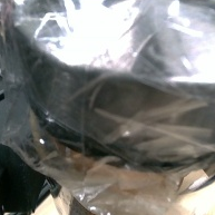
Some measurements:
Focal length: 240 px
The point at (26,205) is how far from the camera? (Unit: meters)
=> 0.077
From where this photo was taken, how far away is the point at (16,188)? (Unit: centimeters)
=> 7.6
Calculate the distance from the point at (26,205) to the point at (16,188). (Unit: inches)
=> 0.3
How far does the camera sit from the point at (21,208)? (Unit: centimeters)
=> 7.8
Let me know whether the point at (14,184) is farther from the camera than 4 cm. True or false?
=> True.
